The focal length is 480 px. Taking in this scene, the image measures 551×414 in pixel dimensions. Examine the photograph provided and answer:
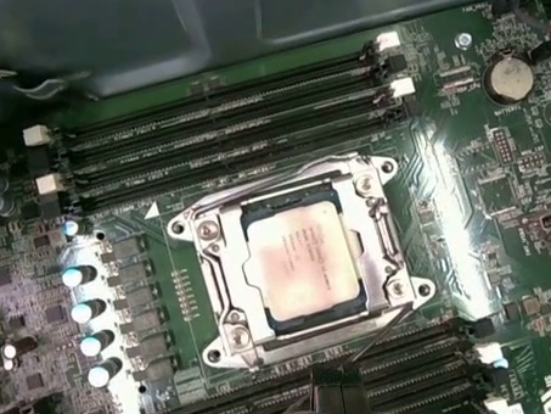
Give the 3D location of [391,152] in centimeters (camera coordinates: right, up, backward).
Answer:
(5.2, 2.4, -21.2)

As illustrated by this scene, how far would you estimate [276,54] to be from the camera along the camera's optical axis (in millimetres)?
213

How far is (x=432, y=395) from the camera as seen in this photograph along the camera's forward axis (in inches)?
7.86

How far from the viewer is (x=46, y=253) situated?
0.208 meters

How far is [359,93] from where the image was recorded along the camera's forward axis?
210mm

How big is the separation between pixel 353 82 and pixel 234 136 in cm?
5.7

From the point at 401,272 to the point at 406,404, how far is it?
0.055 metres

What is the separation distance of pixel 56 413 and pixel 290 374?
3.81 inches

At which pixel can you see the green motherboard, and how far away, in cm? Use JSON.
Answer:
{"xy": [495, 182], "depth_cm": 21.1}

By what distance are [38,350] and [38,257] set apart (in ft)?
0.125

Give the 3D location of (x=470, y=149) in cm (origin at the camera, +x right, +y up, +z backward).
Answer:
(8.8, 2.6, -21.2)

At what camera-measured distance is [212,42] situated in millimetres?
193

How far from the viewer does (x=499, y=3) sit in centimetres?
21.2

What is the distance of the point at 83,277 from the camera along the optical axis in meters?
0.201

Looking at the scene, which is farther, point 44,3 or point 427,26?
point 427,26

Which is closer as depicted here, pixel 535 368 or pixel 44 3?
pixel 44 3

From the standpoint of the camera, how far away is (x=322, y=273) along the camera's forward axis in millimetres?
200
